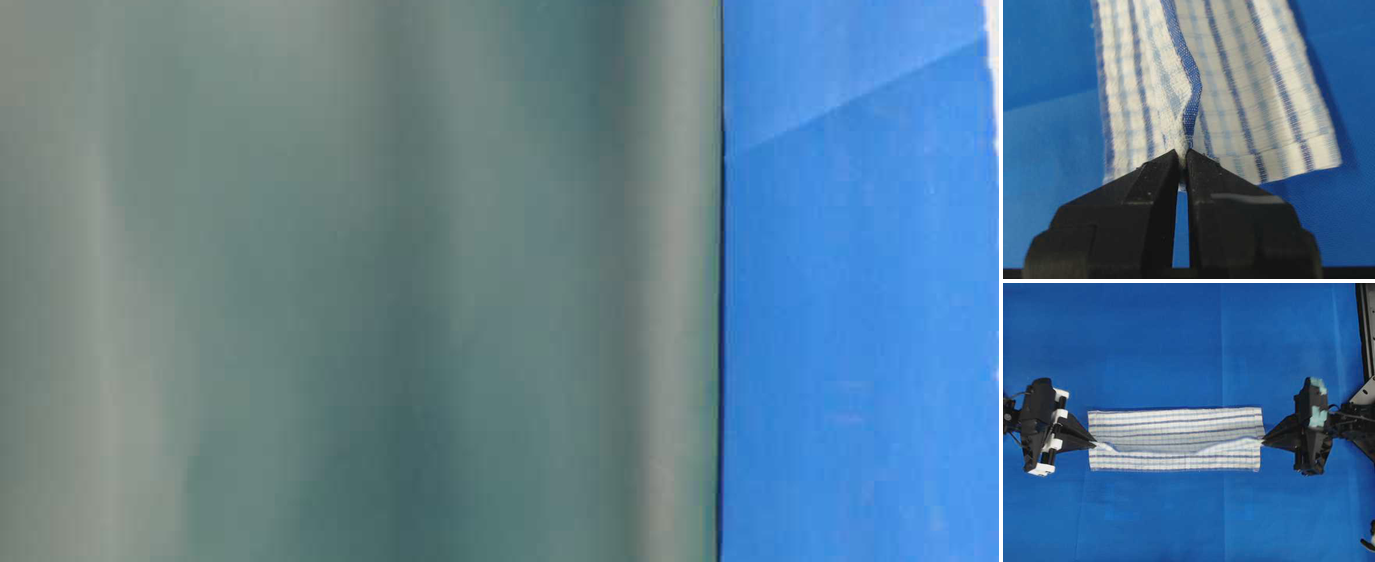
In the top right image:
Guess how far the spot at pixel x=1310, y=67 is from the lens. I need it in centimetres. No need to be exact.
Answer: 22 cm
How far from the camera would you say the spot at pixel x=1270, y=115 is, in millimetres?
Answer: 222 mm
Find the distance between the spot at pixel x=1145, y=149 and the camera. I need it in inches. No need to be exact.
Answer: 9 in
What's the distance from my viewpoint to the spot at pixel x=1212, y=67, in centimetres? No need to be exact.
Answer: 24 cm
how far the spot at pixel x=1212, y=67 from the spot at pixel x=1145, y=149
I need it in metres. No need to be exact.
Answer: 0.07 m
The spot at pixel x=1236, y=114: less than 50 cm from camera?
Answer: Yep
